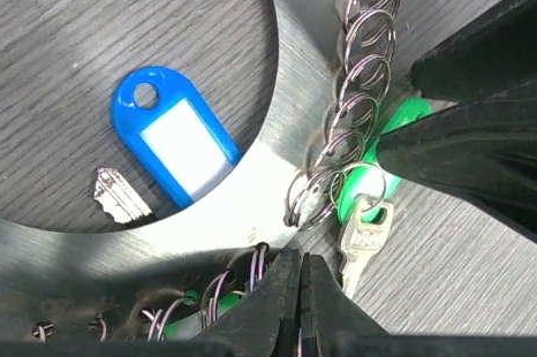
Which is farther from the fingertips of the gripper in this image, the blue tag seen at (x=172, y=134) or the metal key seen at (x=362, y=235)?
the blue tag

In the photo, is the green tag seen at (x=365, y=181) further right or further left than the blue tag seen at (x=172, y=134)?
right

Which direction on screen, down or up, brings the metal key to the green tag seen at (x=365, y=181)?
up

